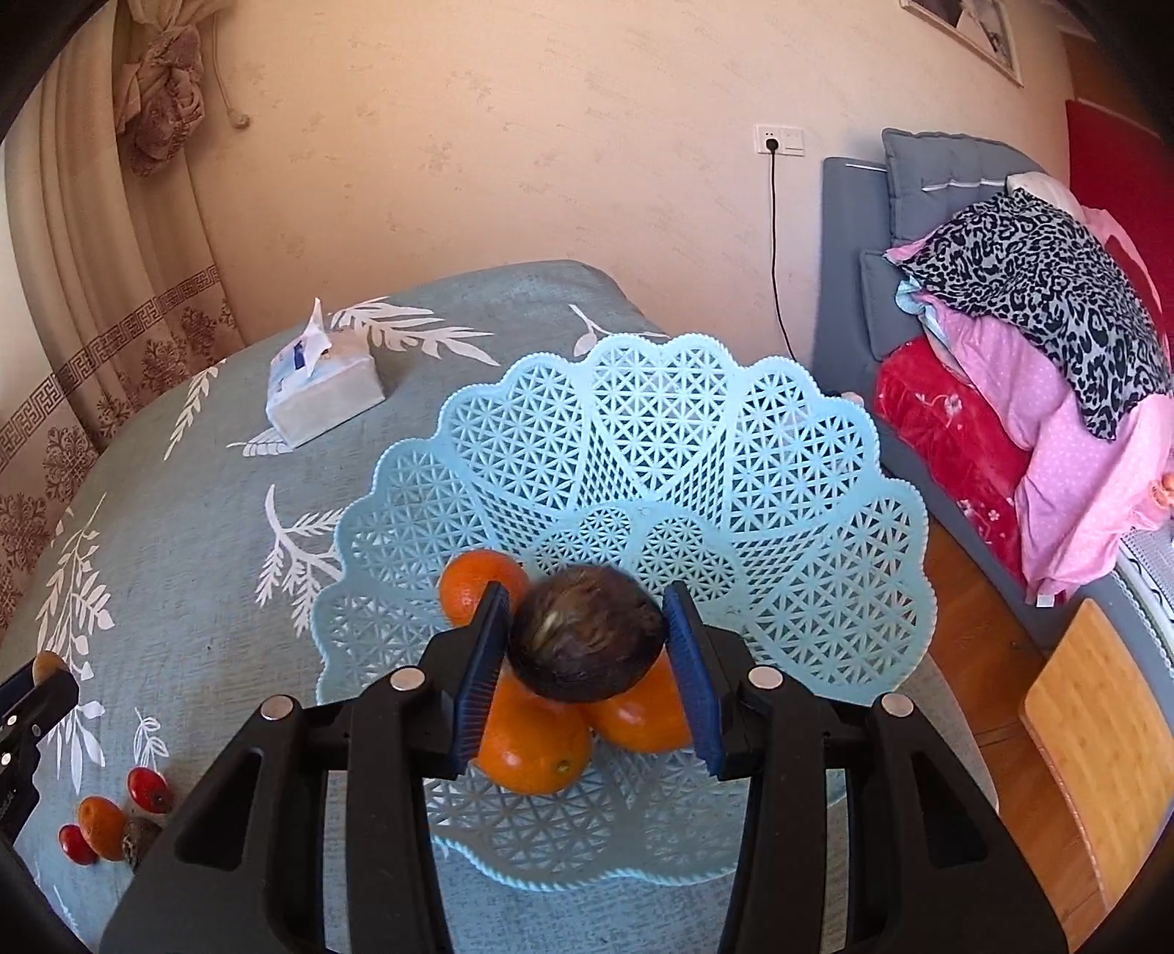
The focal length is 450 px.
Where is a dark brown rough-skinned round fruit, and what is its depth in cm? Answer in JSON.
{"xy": [588, 630], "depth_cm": 10.1}
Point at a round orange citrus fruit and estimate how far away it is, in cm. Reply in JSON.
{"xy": [470, 571], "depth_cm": 15.9}
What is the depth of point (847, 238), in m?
1.029
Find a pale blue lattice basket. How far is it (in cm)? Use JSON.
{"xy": [670, 461], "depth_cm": 21.1}
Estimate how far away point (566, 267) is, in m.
0.463
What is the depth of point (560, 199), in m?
0.948
